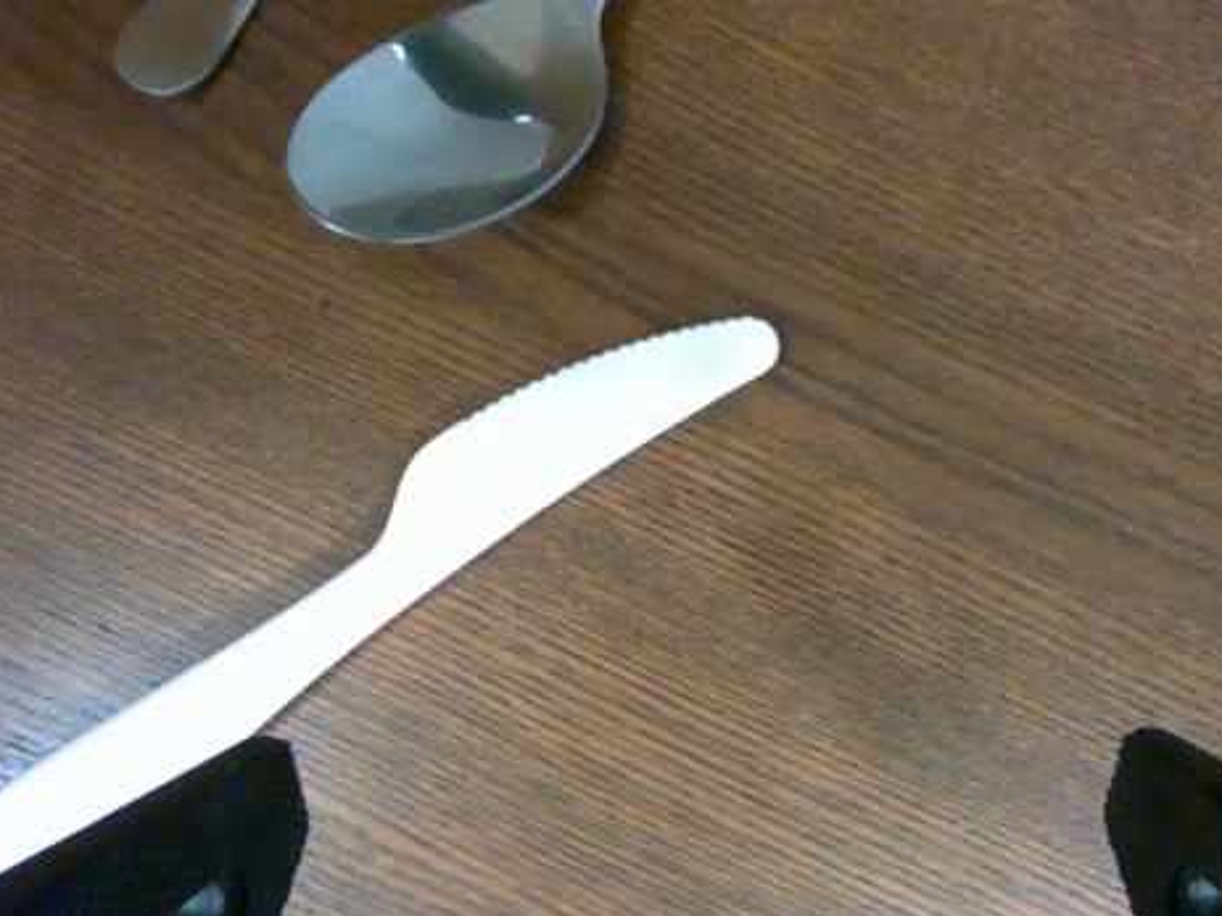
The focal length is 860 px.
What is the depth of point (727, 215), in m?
0.164
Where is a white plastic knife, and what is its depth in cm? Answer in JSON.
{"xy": [542, 439], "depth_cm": 16.0}
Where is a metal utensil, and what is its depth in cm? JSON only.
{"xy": [157, 51], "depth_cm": 16.6}
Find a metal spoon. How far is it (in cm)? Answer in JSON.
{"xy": [450, 128], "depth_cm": 16.1}
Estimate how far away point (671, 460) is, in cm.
16.1
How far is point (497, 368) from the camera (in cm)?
16.3
